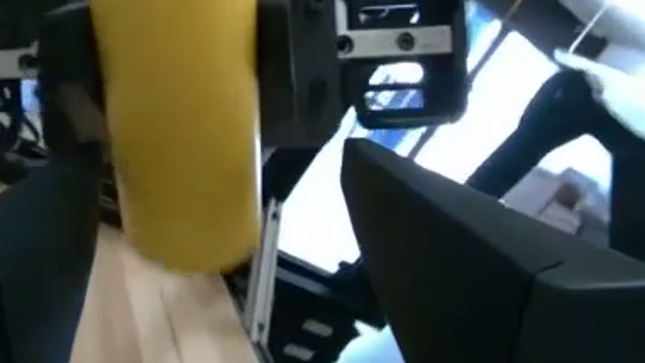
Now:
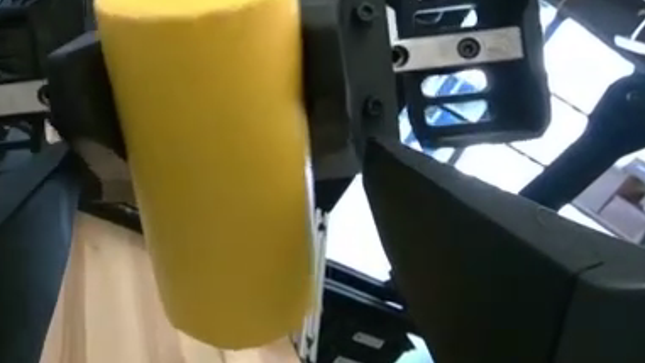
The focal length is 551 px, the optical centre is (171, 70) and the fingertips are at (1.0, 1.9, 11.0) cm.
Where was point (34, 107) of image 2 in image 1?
[13, 74]
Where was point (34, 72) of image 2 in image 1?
[15, 41]
